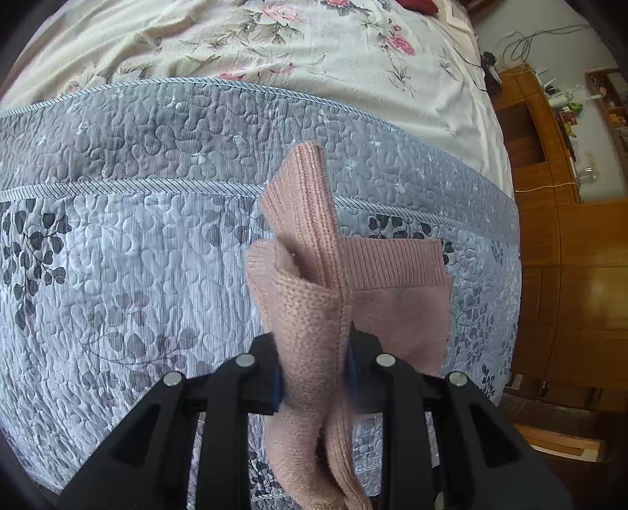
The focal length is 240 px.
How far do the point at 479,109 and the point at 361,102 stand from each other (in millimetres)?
544

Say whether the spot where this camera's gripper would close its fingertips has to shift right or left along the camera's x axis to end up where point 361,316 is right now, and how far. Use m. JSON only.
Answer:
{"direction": "right", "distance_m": 0.061}

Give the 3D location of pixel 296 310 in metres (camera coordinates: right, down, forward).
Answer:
(-0.006, 0.017, 0.078)

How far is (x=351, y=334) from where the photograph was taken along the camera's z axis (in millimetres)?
95

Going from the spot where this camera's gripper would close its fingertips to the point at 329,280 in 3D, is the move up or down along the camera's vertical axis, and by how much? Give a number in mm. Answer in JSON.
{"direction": "up", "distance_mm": 26}

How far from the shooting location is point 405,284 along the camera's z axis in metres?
0.34

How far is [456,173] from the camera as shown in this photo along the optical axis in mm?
432

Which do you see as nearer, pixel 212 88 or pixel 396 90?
pixel 212 88

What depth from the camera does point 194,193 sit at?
10.00 inches

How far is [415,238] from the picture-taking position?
381 mm

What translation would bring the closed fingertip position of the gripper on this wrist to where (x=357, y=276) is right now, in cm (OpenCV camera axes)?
(5.7, -0.9, 19.3)

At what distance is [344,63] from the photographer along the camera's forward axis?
1.116ft

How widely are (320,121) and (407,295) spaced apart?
0.29 m

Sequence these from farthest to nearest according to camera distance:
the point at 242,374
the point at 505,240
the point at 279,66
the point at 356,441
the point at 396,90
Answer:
the point at 505,240 → the point at 396,90 → the point at 356,441 → the point at 279,66 → the point at 242,374

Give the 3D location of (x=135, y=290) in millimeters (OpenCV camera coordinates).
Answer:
(-204, 37, 216)

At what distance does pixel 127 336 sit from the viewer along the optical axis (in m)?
0.20

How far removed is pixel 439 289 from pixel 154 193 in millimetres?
441

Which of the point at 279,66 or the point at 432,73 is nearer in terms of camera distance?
the point at 279,66

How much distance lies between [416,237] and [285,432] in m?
0.37

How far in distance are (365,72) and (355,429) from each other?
63.6cm

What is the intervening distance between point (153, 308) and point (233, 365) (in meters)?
0.22

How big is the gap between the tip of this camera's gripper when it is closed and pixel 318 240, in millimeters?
54

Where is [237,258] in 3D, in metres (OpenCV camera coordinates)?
(-0.094, 0.001, 0.280)

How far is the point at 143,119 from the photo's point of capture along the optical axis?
202 mm

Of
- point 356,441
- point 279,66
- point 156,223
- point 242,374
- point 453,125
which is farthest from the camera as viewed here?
point 453,125

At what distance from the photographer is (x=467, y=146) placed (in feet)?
1.52
